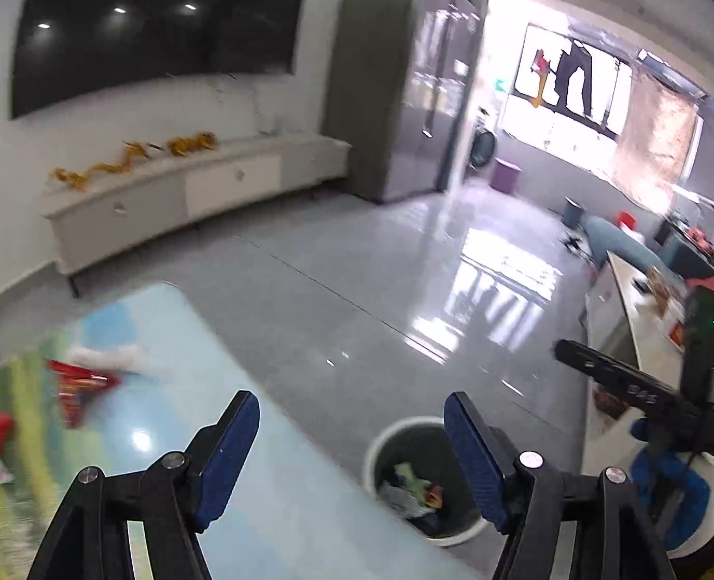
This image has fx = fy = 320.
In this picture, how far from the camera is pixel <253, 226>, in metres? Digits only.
1.604
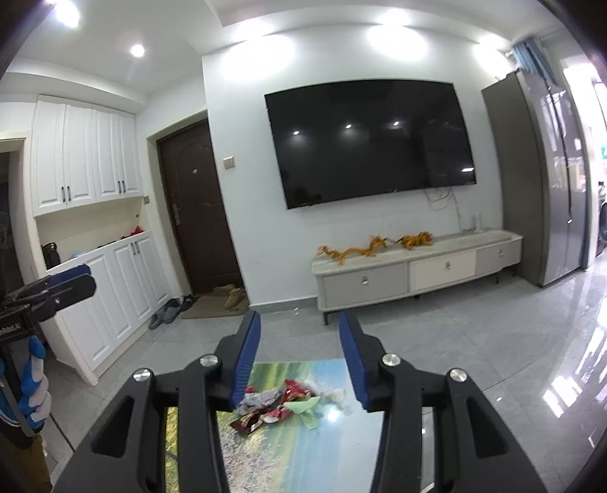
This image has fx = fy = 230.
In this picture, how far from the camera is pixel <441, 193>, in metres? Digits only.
1.528
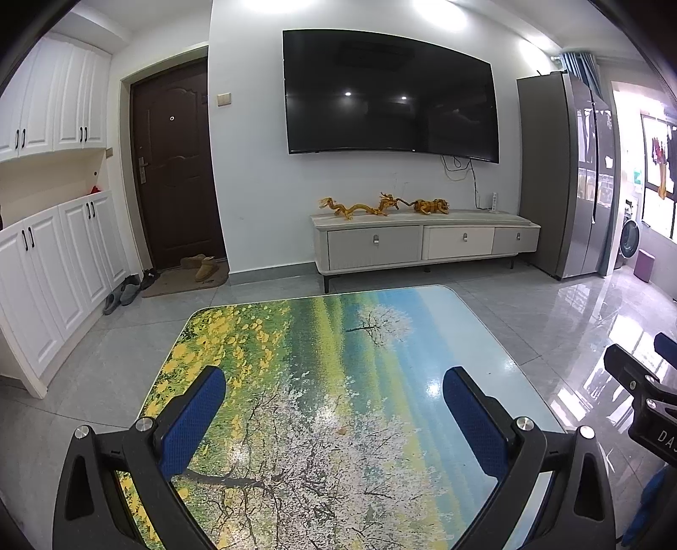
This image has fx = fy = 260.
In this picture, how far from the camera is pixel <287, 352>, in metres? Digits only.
0.403
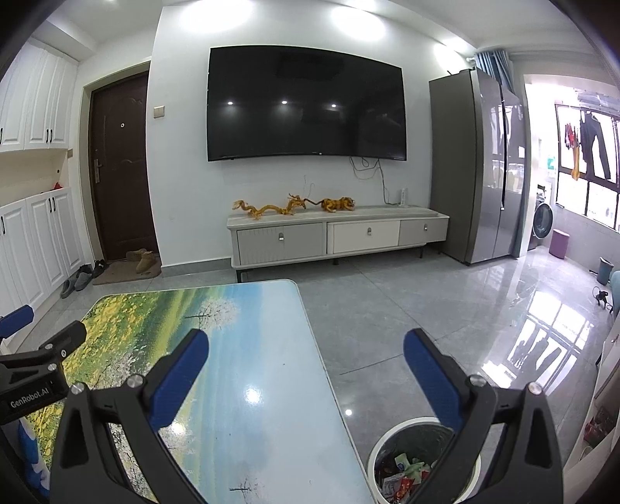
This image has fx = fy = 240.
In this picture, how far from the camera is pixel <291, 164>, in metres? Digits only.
1.584
